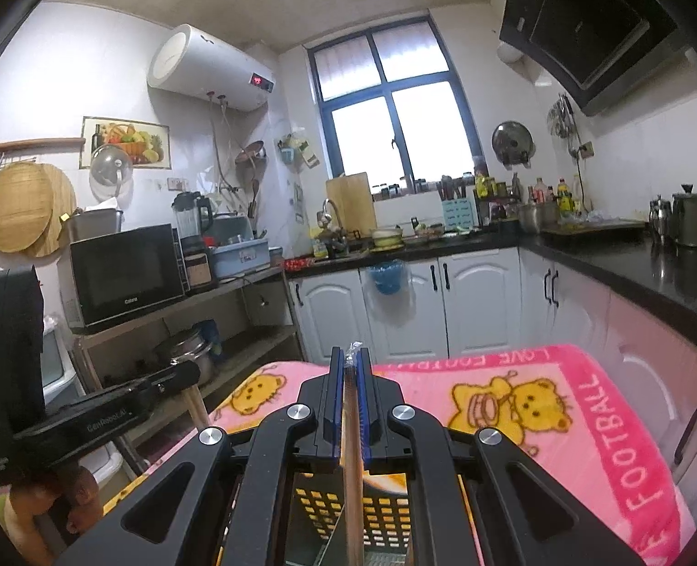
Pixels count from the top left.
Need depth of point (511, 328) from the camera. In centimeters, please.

That's 124.0 cm.

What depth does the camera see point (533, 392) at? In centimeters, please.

Depth: 38.2 cm.

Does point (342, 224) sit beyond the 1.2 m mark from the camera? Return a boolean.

True

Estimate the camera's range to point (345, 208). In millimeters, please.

Somewhere near 1924 mm.

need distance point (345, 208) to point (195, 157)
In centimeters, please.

107.9 cm or so.

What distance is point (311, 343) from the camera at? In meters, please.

1.650 m.

